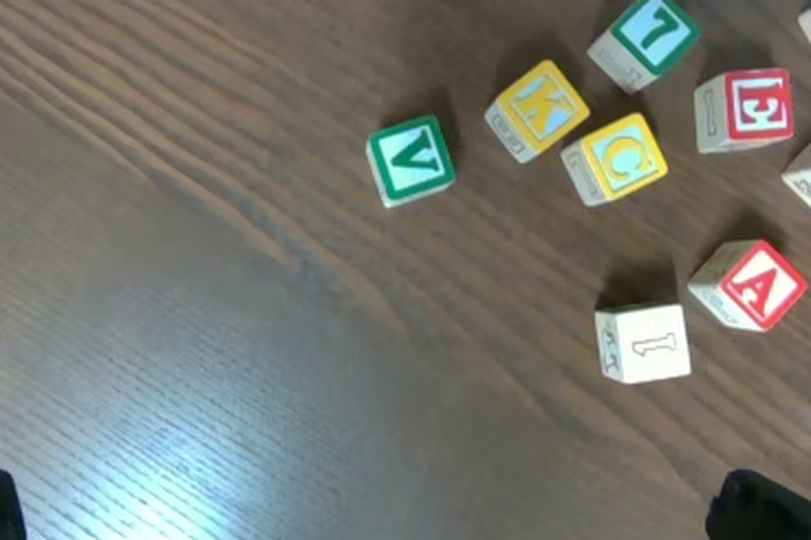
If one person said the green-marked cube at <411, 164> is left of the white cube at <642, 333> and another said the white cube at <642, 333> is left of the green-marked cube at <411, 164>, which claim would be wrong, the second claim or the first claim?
The second claim.

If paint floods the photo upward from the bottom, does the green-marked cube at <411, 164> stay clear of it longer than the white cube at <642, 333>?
Yes.

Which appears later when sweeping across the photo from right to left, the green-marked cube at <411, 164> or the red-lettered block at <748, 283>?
The green-marked cube.

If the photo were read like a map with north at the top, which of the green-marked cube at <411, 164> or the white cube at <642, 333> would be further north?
The green-marked cube.

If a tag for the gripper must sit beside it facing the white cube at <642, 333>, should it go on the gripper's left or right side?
Right.

